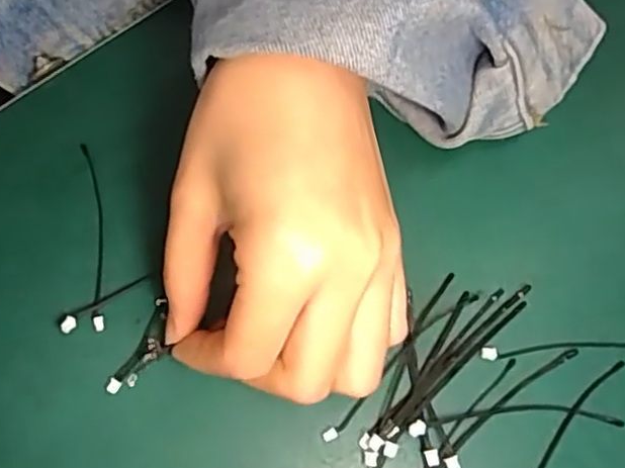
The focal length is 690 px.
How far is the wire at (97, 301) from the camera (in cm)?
25.7
